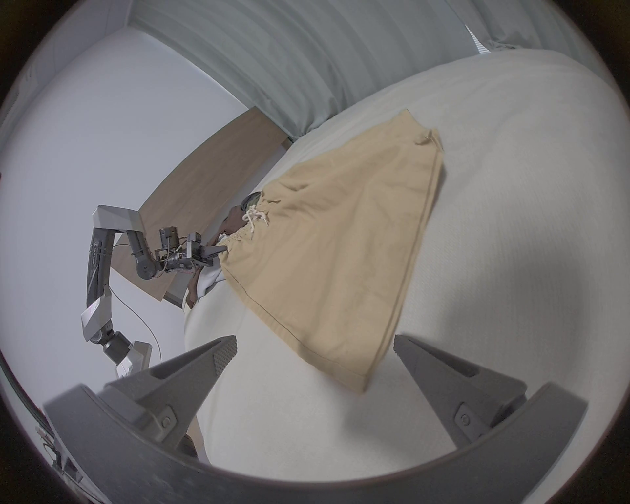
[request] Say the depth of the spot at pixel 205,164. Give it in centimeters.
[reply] About 90 centimeters from the camera.
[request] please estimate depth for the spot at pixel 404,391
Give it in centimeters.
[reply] Its depth is about 7 centimeters.
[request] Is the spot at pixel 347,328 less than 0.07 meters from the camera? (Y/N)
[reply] N.
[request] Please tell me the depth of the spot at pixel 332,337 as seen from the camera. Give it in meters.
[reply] Estimated at 0.12 meters.
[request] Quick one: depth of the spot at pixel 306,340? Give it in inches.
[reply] The camera is 5 inches from the spot at pixel 306,340.
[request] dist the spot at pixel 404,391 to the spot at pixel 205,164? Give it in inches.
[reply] Around 50 inches.
